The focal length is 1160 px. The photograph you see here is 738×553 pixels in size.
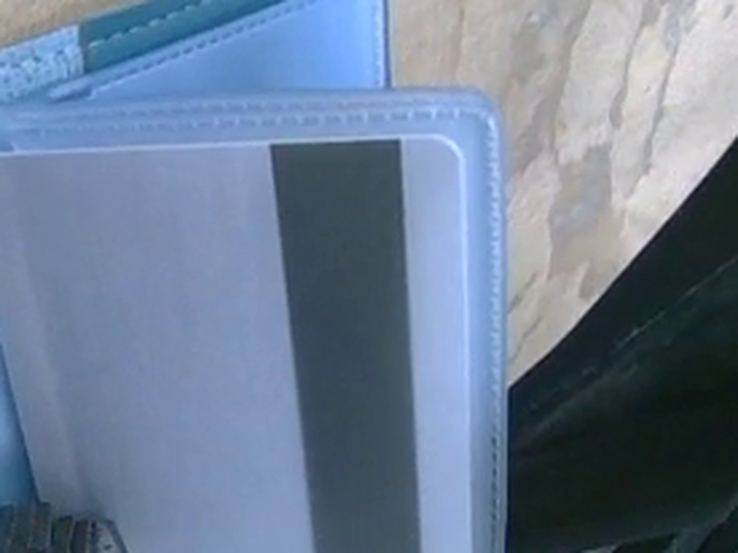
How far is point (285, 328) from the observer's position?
0.124 m

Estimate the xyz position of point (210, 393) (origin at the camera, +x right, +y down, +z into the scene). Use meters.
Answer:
(-0.018, 0.013, 0.129)

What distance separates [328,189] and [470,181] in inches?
0.53

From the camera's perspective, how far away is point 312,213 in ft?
0.388

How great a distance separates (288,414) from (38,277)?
1.26 inches

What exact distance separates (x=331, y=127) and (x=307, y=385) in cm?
2.9

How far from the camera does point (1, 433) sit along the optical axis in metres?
0.136

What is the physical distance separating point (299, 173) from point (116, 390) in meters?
0.035

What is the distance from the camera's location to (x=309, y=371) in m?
0.126

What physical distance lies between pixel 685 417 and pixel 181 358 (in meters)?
0.069

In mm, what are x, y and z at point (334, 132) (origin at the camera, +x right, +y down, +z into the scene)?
(-4, -14, 115)

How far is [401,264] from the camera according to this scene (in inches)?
4.69

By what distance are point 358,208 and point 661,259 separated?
0.167ft

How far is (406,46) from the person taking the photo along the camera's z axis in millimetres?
196

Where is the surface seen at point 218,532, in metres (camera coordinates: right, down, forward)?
(-0.018, 0.031, 0.137)

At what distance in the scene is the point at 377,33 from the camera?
18.2 cm

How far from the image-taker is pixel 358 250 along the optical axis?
119mm

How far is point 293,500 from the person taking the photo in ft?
0.438
